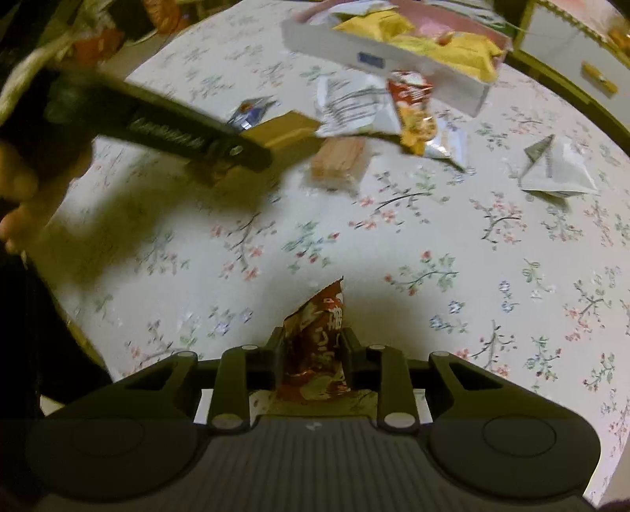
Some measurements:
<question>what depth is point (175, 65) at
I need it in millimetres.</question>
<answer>Around 305 mm.</answer>
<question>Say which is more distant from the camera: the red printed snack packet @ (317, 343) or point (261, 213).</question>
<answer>Point (261, 213).</answer>
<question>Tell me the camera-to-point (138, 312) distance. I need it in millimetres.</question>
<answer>Around 192 mm.</answer>
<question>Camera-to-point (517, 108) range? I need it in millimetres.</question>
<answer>Around 241 mm.</answer>
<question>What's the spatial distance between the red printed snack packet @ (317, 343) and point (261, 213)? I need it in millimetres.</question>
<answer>Around 122 mm.</answer>
